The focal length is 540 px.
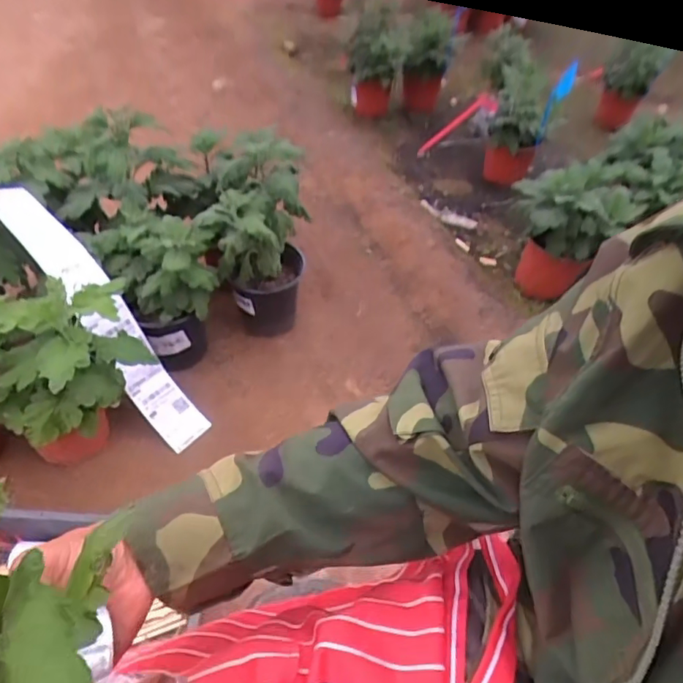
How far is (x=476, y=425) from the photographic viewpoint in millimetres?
335

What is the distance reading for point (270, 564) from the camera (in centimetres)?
38.3

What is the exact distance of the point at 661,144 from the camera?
1.170 metres

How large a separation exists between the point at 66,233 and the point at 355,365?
58.8 centimetres

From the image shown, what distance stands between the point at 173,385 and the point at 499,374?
2.495 ft

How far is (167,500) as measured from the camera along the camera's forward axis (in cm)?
37.4

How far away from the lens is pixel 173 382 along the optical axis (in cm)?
98.6

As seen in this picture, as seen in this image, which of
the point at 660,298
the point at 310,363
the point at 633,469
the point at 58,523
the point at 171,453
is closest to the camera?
the point at 660,298

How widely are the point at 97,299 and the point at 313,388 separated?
0.467m

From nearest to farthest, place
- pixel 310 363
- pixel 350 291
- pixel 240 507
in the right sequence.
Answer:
1. pixel 240 507
2. pixel 310 363
3. pixel 350 291

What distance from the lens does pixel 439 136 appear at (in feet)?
5.278

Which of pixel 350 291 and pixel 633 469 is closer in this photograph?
pixel 633 469

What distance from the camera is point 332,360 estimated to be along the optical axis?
44.18 inches

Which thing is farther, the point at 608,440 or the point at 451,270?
the point at 451,270

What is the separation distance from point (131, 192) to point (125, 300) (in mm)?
212

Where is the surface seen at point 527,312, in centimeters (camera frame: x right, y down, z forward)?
(38.8, -6.0, 112.4)

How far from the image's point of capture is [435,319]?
3.786ft

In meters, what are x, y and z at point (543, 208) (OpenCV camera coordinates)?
(0.387, -0.254, 1.033)

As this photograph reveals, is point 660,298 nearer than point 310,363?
Yes

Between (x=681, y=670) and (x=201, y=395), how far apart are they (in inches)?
34.75

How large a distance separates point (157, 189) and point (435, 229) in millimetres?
660

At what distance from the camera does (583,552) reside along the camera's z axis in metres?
0.321

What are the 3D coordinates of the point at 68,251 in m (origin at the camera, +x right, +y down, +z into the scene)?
(-0.478, -0.158, 0.943)
